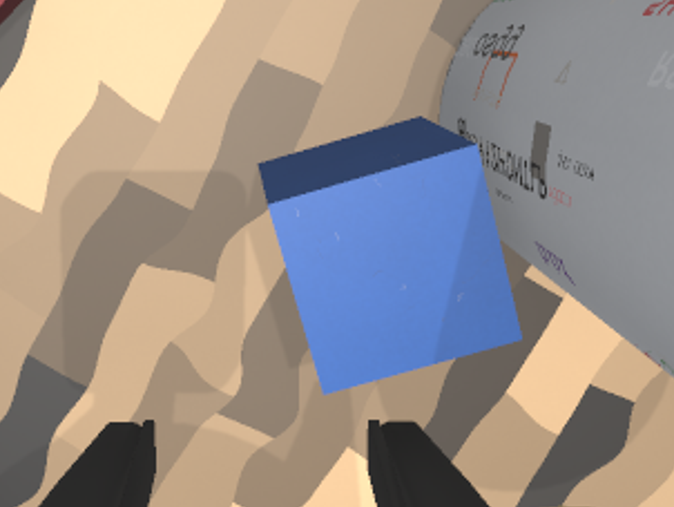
Which is nearer to the camera, would you say: the spot at (329,461) or the spot at (79,52)?

The spot at (79,52)

Which is nearer to the camera, would you say: the spot at (588,400) or the cube @ (391,251)?

The cube @ (391,251)

I want to know how far the cube @ (391,251) is from the spot at (36,374).

7.4 cm

